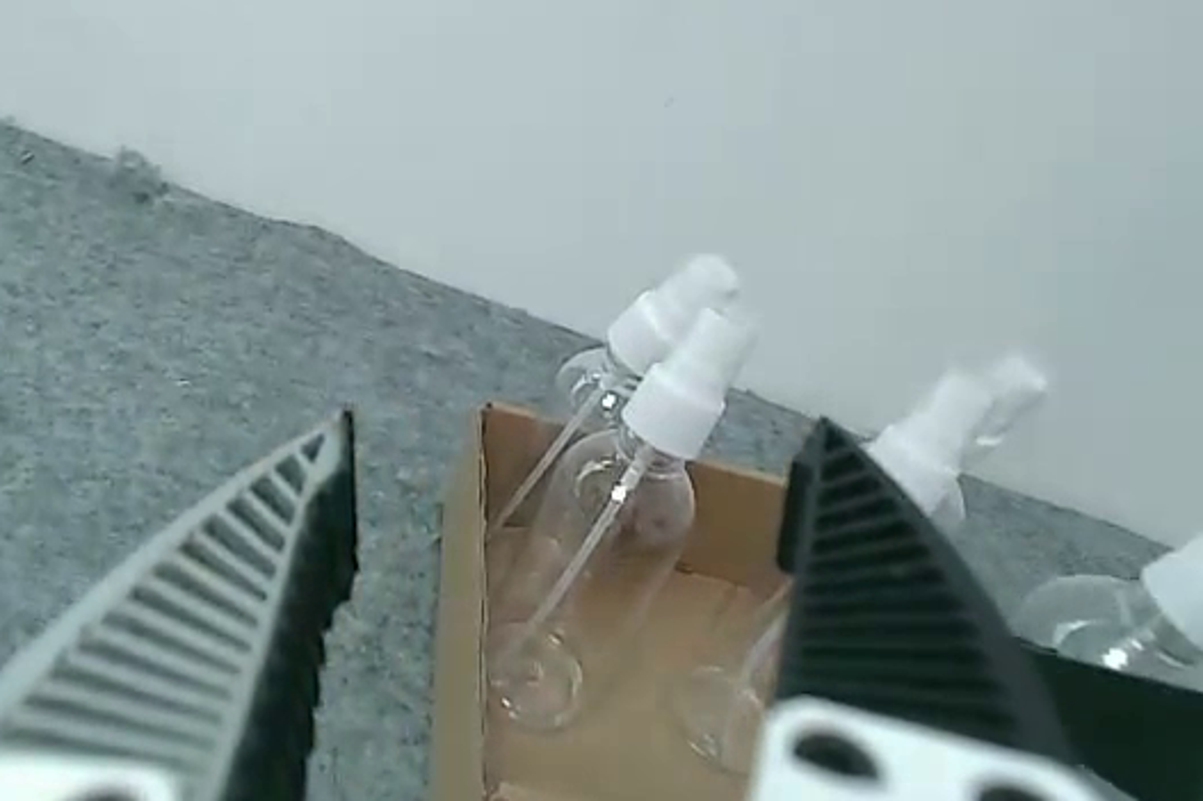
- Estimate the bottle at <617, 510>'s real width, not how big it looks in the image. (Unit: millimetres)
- approximately 40 millimetres
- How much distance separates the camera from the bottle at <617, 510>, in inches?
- approximately 11.2 inches
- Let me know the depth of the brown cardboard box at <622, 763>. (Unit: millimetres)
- approximately 319 millimetres
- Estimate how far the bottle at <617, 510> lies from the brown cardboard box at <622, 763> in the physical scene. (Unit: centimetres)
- approximately 9.3 centimetres
